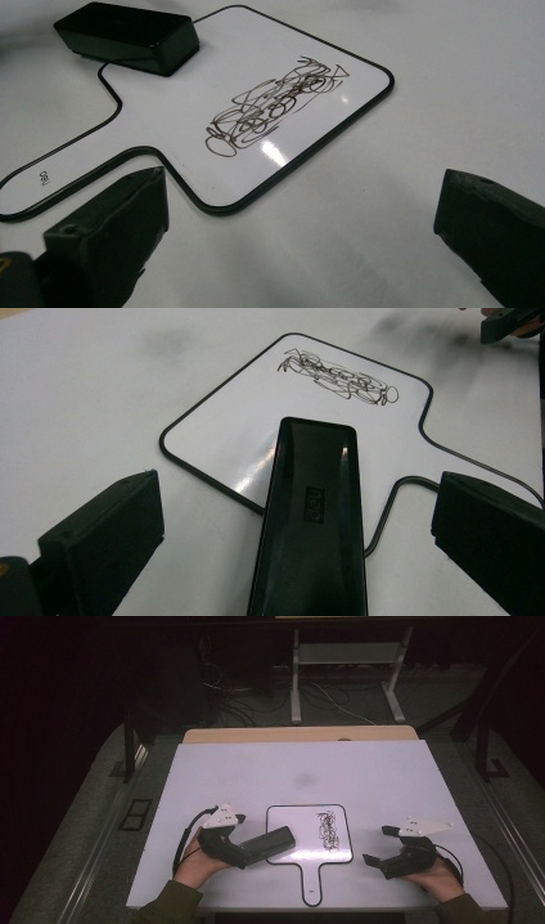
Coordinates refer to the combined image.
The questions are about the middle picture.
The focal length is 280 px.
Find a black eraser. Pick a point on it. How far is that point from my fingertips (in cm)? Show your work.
Where the fingertips would meet: pixel (296, 480), depth: about 11.4 cm
Black eraser: pixel (311, 513), depth: about 14.0 cm
Forward = object depth - fingertip depth = 14.0 - 11.4 = 2.6 cm
Right of the fingertips: about 1.0 cm
Down from the fingertips: about 1.9 cm
Distance = sqrt(forward^2 + right^2 + down^2) = sqrt(2.6^2 + 1.0^2 + 1.9^2) = 3.4 cm
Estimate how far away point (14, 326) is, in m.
0.281
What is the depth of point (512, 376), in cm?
29.6
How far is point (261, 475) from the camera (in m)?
0.187
